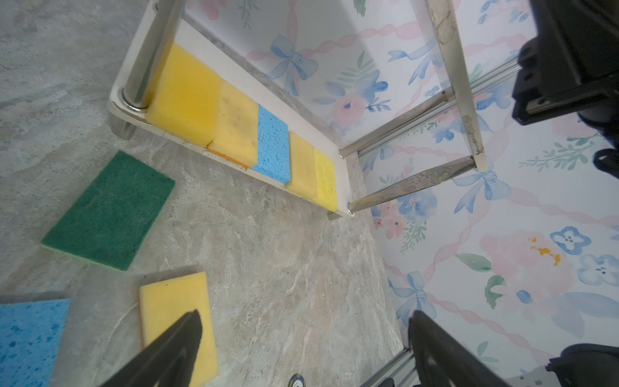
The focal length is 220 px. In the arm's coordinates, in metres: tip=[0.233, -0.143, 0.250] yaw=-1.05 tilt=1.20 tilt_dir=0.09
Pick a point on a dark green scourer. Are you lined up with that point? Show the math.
Dark green scourer: at (100, 231)
Spot straight below the gripper: (137, 336)
Gap right in the image ≈ -0.067 m
Gap up in the image ≈ 0.086 m
Image right, in the arm's axes = (cos(yaw), sin(yaw)) = (cos(-1.05), sin(-1.05)) = (0.498, -0.867)
Image up, in the arm's axes = (-sin(yaw), cos(yaw)) = (0.867, 0.498)
Move = gap right × image right + gap up × image up = -0.067 × (0.498, -0.867) + 0.086 × (0.867, 0.498) = (0.041, 0.101) m
Target = tip + move = (0.233, -0.143) + (0.041, 0.101) = (0.274, -0.042) m
Length of the move = √(0.041² + 0.101²) = 0.109 m
Lined up (within 0.02 m)? 0.109 ≥ 0.02, so no
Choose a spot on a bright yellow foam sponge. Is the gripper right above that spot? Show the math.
Bright yellow foam sponge: at (325, 198)
Spot straight below the gripper: (137, 336)
Gap right in the image ≈ 0.239 m
Gap up in the image ≈ 0.230 m
Image right, in the arm's axes = (cos(yaw), sin(yaw)) = (cos(-1.05), sin(-1.05)) = (0.498, -0.867)
Image up, in the arm's axes = (-sin(yaw), cos(yaw)) = (0.867, 0.498)
Move = gap right × image right + gap up × image up = 0.239 × (0.498, -0.867) + 0.230 × (0.867, 0.498) = (0.318, -0.093) m
Target = tip + move = (0.233, -0.143) + (0.318, -0.093) = (0.551, -0.236) m
Length of the move = √(0.318² + (-0.093)²) = 0.331 m
Lined up (within 0.02 m)? 0.331 ≥ 0.02, so no
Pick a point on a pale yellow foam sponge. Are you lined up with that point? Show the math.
Pale yellow foam sponge: at (183, 108)
Spot straight below the gripper: (137, 336)
Gap right in the image ≈ -0.050 m, after correcting for the viewing angle (in raw pixels, the point is right of the landing spot)
Gap up in the image ≈ 0.217 m
Image right, in the arm's axes = (cos(yaw), sin(yaw)) = (cos(-1.05), sin(-1.05)) = (0.498, -0.867)
Image up, in the arm's axes = (-sin(yaw), cos(yaw)) = (0.867, 0.498)
Move = gap right × image right + gap up × image up = -0.050 × (0.498, -0.867) + 0.217 × (0.867, 0.498) = (0.163, 0.151) m
Target = tip + move = (0.233, -0.143) + (0.163, 0.151) = (0.396, 0.008) m
Length of the move = √(0.163² + 0.151²) = 0.222 m
Lined up (within 0.02 m)? 0.222 ≥ 0.02, so no
